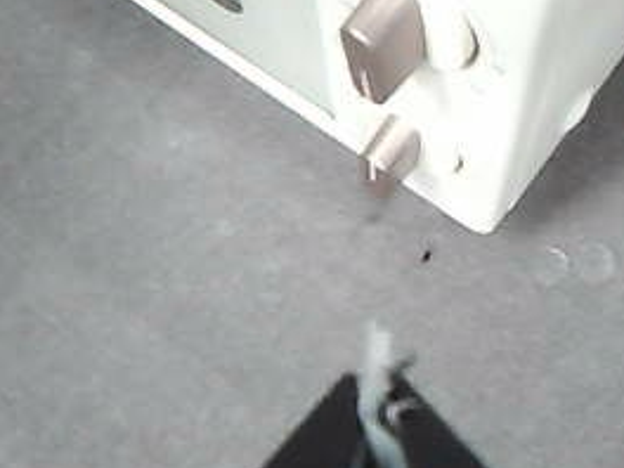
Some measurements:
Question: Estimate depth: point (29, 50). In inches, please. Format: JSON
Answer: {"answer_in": 16.5}

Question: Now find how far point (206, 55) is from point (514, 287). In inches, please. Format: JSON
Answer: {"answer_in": 5.8}

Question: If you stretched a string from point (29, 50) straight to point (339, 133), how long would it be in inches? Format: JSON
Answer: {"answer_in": 5.4}

